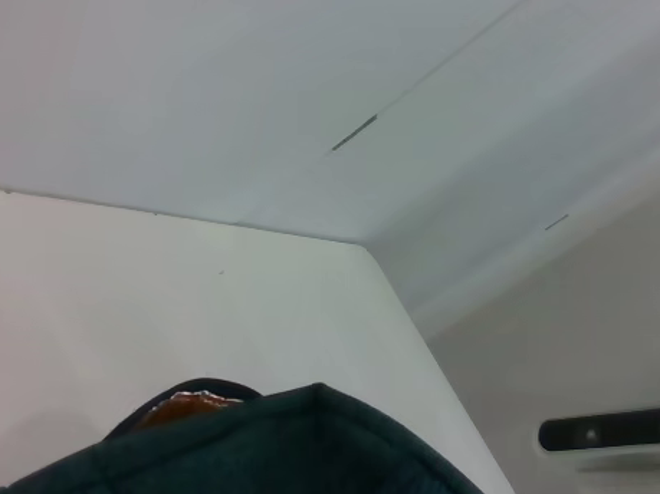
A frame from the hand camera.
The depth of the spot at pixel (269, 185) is 653 mm.
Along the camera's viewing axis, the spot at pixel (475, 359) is 1573 mm out.
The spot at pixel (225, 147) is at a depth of 563 mm.
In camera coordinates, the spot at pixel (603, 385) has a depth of 1502 mm.
